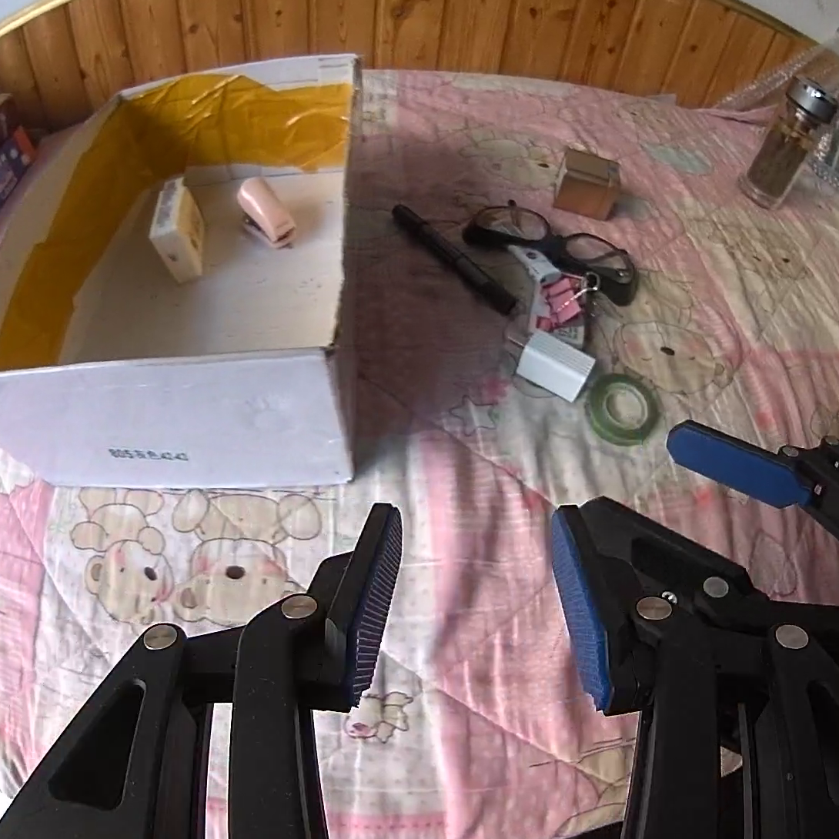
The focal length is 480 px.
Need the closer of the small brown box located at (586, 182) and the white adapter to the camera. the white adapter
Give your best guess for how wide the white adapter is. roughly 4.3 cm
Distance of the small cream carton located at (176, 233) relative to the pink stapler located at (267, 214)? roughly 7.3 cm
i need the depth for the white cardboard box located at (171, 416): roughly 17.1 cm
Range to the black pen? roughly 34.2 cm
